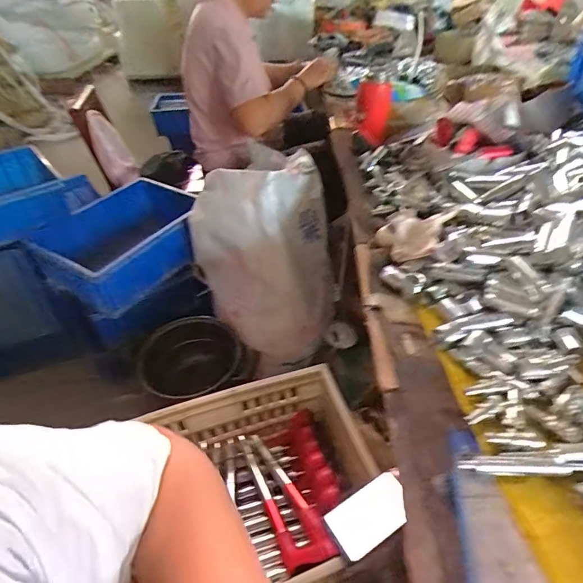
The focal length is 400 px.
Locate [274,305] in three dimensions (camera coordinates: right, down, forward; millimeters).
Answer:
(-44, 36, 1057)

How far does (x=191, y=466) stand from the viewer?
33.6 cm

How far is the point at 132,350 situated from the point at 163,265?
0.830 feet

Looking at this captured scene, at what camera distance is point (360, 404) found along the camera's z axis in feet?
3.297

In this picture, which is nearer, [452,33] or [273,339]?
[273,339]

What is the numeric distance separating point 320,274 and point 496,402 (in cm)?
60.5

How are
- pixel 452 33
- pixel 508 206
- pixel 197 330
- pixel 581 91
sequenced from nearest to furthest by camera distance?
1. pixel 508 206
2. pixel 581 91
3. pixel 197 330
4. pixel 452 33

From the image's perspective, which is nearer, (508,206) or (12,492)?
(12,492)

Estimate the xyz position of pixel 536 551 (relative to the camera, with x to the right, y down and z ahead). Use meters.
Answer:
(0.218, 0.231, 0.354)

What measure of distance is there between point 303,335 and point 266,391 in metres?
0.250

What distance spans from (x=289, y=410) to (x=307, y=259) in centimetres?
36.4

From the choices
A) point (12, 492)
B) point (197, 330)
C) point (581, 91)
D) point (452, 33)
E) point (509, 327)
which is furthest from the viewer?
point (452, 33)

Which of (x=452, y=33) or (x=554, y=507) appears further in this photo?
(x=452, y=33)

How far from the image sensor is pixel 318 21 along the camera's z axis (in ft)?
5.735

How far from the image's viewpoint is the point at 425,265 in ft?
1.971

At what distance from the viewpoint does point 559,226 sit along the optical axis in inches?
21.10

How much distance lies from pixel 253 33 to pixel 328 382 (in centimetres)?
110.5

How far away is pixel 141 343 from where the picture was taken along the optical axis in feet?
3.635

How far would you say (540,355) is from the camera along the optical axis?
1.634ft

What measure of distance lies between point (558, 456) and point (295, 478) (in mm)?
589

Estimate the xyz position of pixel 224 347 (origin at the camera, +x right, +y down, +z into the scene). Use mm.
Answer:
(-209, 174, 1242)

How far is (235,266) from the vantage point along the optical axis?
1.071 m

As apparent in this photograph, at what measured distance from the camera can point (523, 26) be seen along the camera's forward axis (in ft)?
5.674
